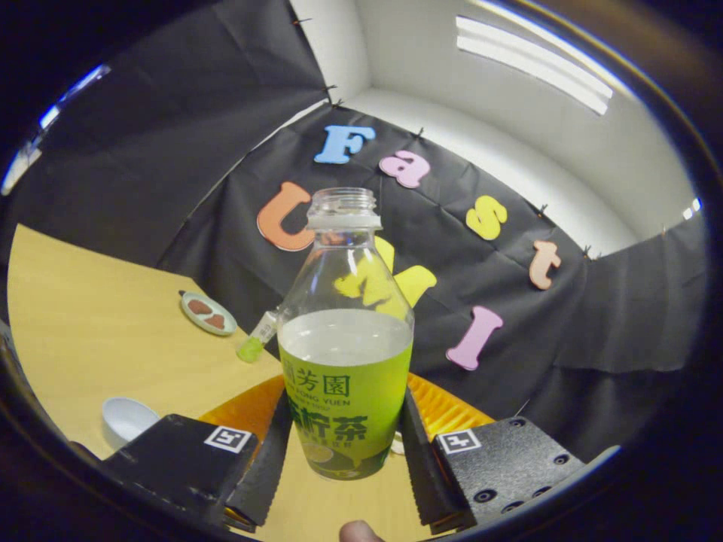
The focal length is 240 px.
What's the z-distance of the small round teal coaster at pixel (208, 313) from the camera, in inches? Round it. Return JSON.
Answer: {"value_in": 25}
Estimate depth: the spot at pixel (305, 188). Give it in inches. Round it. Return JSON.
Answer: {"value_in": 39}
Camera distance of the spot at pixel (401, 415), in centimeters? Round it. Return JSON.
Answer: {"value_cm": 11}
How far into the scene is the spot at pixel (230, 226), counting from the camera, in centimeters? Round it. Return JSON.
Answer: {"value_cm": 91}
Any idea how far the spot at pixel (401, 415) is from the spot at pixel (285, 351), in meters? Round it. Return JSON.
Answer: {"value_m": 0.07}
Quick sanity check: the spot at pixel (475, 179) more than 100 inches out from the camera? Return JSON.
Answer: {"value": false}
